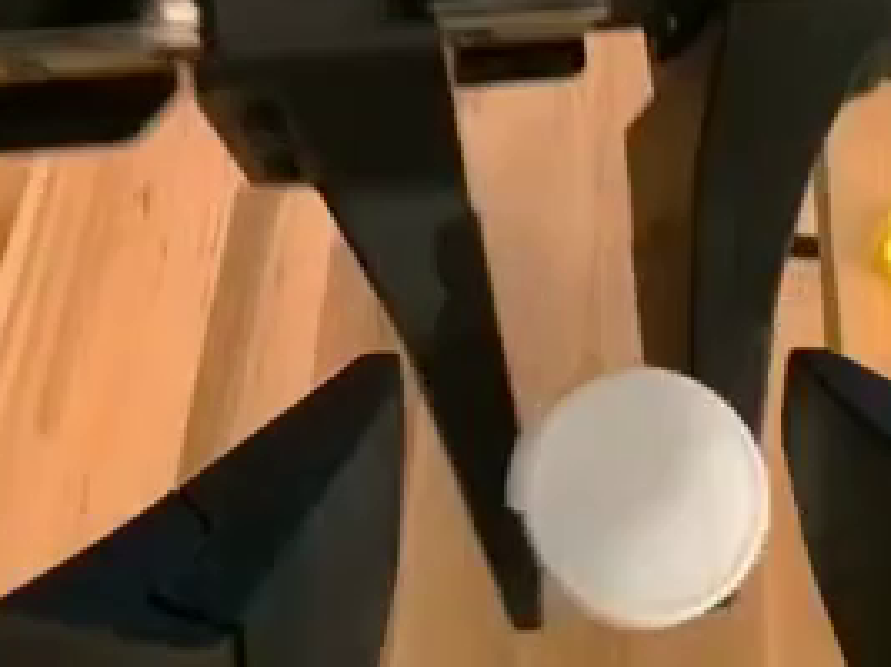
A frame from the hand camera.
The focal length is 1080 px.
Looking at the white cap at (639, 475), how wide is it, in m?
My estimate is 0.028 m.

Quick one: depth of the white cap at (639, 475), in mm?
121 mm from the camera.

